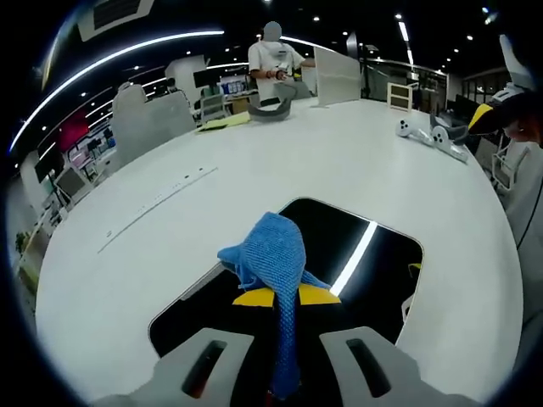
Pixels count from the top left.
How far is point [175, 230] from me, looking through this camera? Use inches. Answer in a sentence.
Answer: In this image, the depth of point [175, 230] is roughly 8.1 in.
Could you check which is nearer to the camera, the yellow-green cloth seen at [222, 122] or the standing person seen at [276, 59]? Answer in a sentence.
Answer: Of the yellow-green cloth seen at [222, 122] and the standing person seen at [276, 59], the lower depth value goes to the yellow-green cloth.
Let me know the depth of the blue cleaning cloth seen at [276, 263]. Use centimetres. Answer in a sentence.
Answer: The range from the camera to the blue cleaning cloth seen at [276, 263] is 11.0 cm.
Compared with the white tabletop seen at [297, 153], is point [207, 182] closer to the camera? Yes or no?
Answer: yes
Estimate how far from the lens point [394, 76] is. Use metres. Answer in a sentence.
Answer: Along the camera's viewing axis, point [394, 76] is 4.064 m out.
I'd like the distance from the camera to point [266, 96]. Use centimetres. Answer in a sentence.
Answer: The distance from the camera to point [266, 96] is 128.4 cm.
